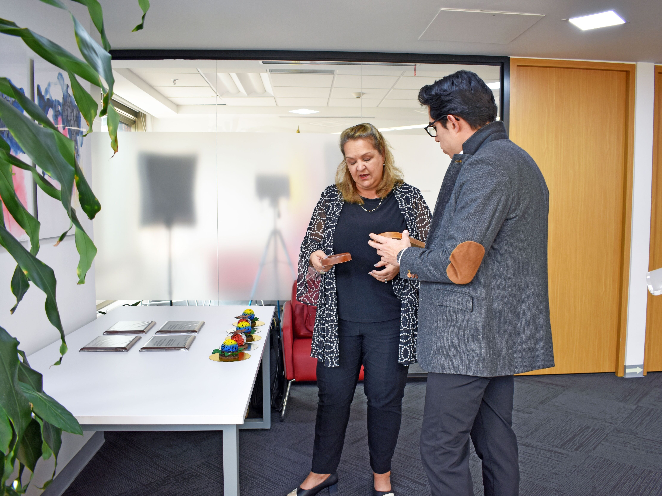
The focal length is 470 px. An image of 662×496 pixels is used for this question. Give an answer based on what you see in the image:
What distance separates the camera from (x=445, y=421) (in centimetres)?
135

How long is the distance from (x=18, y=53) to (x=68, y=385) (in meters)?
1.32

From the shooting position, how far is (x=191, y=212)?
352cm

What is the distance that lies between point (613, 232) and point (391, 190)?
2.56 m

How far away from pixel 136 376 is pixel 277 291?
1.93 meters

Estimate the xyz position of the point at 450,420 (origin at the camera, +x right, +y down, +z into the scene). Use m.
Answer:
(0.35, 0.50, 1.35)

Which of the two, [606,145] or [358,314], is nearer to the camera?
[358,314]

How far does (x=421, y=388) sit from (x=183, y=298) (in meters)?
1.89

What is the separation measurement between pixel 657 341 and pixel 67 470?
4.09 metres

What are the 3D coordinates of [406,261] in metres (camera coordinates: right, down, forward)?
(0.23, 0.04, 1.44)

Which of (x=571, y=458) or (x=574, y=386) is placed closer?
(x=571, y=458)

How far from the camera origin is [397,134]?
11.5 feet

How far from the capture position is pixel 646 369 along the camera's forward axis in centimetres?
364

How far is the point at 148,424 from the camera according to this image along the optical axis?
53.4 inches

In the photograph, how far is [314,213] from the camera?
2048 millimetres

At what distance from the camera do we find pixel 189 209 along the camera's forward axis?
139 inches

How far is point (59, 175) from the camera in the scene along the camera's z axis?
0.72m

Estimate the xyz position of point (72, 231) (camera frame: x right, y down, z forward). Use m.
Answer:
(-1.34, -0.08, 2.48)

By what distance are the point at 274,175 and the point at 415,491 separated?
2295mm

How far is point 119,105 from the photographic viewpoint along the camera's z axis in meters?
3.38

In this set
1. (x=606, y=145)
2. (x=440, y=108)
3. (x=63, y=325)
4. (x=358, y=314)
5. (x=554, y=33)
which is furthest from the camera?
(x=606, y=145)

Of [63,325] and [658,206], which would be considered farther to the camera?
[658,206]

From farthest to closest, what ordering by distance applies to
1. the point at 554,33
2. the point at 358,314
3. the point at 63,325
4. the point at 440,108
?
1. the point at 554,33
2. the point at 63,325
3. the point at 358,314
4. the point at 440,108
